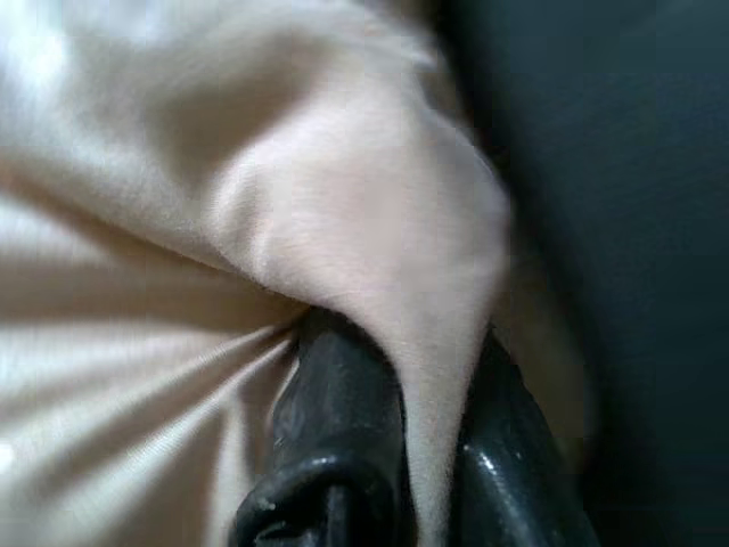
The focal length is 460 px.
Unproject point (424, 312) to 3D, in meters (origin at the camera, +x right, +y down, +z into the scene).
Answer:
(0.008, 0.005, 0.058)

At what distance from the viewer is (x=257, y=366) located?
83 mm

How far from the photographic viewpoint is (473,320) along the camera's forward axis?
5.7 cm

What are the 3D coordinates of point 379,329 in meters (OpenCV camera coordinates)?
(0.002, 0.008, 0.059)

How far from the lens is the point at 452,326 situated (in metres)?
0.057

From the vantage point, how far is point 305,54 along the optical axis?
6.8 cm

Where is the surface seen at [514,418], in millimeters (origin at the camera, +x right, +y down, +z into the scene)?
(18, 18, 55)

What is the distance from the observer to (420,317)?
5.8 cm

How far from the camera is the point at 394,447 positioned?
0.055m

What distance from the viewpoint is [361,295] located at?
0.061 meters

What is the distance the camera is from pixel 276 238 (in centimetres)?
6.8

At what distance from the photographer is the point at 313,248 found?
0.211ft
